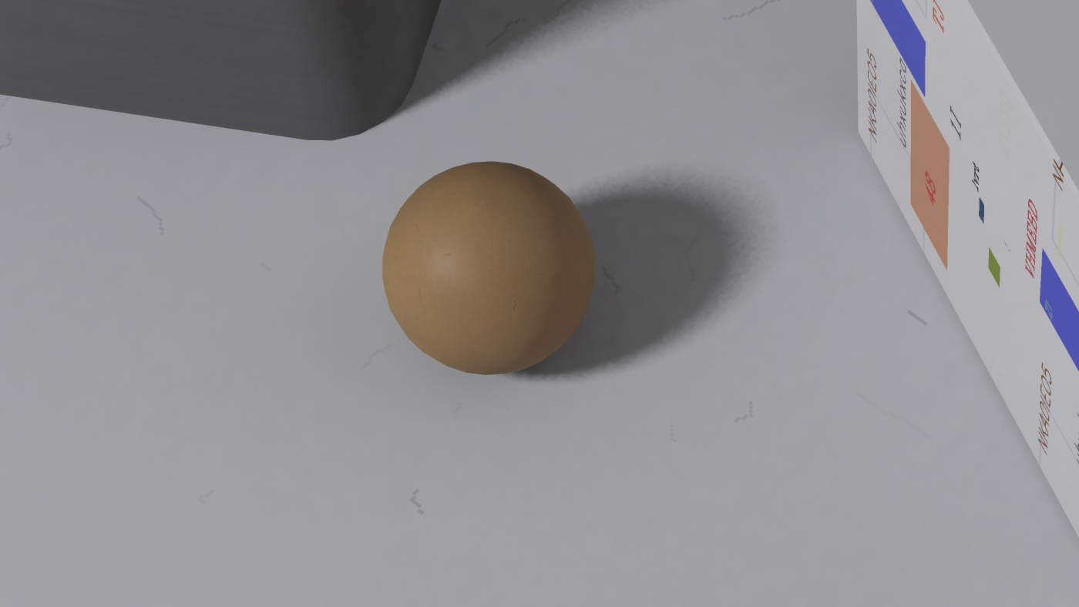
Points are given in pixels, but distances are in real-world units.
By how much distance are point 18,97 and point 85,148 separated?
0.072ft

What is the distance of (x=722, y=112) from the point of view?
79.4cm

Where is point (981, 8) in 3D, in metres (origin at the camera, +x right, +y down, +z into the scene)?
(0.080, -0.054, 0.677)

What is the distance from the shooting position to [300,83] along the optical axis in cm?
78.2

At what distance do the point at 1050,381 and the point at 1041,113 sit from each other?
6.6cm

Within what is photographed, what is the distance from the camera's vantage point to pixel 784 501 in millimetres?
735

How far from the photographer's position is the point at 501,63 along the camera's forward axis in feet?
2.646

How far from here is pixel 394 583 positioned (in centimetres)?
73.1

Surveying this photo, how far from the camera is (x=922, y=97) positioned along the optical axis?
0.728m

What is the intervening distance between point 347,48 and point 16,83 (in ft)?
0.264

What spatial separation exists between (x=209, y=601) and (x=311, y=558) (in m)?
0.022

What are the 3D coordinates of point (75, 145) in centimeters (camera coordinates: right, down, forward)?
(-10.0, -3.4, 80.2)

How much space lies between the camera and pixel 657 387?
75.3cm

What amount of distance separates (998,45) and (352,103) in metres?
0.170

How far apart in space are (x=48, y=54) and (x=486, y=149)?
3.77 inches

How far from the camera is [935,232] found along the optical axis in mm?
753

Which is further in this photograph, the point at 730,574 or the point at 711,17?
the point at 711,17

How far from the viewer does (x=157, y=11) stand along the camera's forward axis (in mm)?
774

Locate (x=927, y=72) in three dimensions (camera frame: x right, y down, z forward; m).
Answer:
(0.075, -0.045, 0.718)
